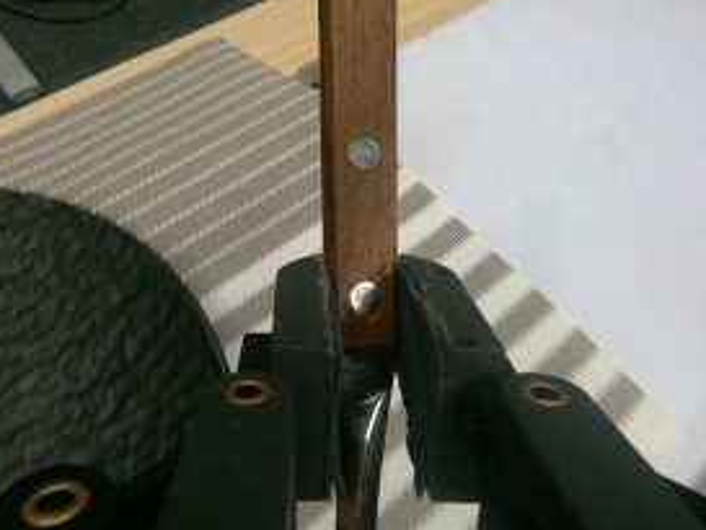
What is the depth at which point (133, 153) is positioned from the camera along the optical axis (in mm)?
251

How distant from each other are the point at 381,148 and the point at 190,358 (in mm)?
116

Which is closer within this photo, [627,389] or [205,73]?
[627,389]

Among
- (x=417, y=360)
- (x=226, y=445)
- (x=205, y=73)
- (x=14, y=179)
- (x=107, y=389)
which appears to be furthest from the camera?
(x=205, y=73)

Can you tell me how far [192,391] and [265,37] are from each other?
22.3 cm

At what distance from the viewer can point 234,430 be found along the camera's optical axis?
2.46 inches

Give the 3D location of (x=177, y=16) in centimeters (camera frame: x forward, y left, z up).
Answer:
(126.1, 40.5, 56.9)

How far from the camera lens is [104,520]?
0.174ft

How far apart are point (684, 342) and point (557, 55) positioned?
167 mm

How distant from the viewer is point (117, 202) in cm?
23.3

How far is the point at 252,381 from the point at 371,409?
3.0 cm

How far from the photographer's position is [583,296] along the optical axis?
0.24 m

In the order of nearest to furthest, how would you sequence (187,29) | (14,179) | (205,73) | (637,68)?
(14,179)
(205,73)
(637,68)
(187,29)

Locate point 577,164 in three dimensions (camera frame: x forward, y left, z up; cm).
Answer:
(27.6, -10.7, 4.8)

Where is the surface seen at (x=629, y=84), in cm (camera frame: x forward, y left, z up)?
(31.0, -14.7, 9.7)

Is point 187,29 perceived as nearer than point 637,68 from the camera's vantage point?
No

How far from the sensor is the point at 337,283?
0.320 ft

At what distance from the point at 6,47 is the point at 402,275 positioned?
1.33m

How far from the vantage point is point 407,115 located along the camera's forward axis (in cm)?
27.9

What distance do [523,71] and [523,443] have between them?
0.28 m

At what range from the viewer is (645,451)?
209 millimetres

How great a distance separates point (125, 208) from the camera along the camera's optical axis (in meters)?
0.23

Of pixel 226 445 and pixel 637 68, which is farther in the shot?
pixel 637 68
